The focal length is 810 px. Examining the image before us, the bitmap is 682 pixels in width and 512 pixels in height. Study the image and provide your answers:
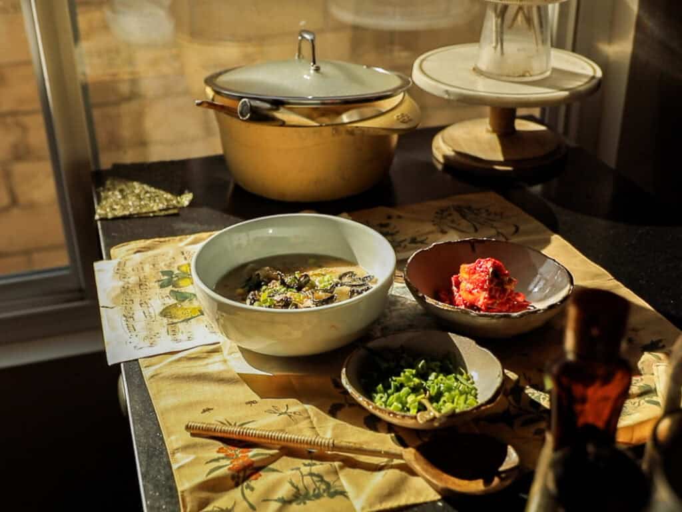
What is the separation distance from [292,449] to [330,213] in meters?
0.52

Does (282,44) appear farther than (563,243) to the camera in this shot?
Yes

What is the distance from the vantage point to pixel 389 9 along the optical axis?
1.45 metres

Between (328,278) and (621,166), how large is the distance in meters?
0.83

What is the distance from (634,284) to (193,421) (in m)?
0.59

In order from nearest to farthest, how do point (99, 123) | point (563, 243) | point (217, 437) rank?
point (217, 437)
point (563, 243)
point (99, 123)

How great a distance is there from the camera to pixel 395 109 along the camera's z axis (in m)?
1.17

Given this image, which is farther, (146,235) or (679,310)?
(146,235)

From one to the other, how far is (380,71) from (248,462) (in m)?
0.71

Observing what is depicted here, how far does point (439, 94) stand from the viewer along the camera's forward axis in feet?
4.07

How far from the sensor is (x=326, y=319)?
82 centimetres

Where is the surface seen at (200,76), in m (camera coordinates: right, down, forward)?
(-0.25, -0.32, 1.42)

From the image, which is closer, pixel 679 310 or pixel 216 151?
pixel 679 310

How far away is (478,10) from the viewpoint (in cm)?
150

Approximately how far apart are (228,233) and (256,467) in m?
0.34

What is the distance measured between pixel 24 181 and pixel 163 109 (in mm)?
490

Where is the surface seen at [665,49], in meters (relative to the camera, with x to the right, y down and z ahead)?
(0.55, -0.35, 1.36)

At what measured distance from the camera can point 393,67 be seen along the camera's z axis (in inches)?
59.4

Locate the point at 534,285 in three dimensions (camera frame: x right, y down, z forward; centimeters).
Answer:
(23, 3, 97)

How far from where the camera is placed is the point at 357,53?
1479mm

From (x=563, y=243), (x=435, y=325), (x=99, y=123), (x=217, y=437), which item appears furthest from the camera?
(x=99, y=123)

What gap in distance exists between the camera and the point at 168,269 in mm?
1080

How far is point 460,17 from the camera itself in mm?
1497
